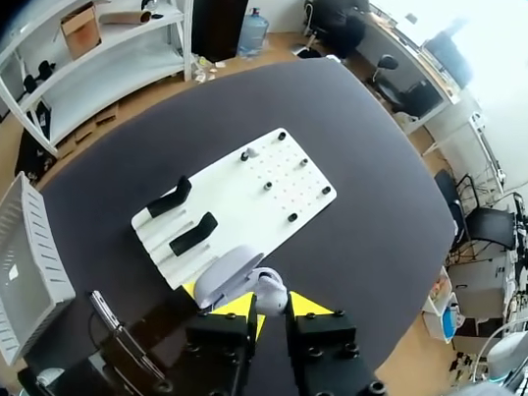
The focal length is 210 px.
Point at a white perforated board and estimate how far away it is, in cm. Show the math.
Location: (252, 214)
Opposite edges: (207, 167), (261, 252)
Apparent span = sqrt((261 - 207)^2 + (252 - 167)^2) = 101 px
Real span ≈ 14.9 cm
Depth = focal length * real span / apparent span = 210 * 14.9 / 101 = 31.0 cm
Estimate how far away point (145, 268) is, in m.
0.241
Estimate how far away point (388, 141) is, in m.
0.450
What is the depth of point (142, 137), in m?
0.279
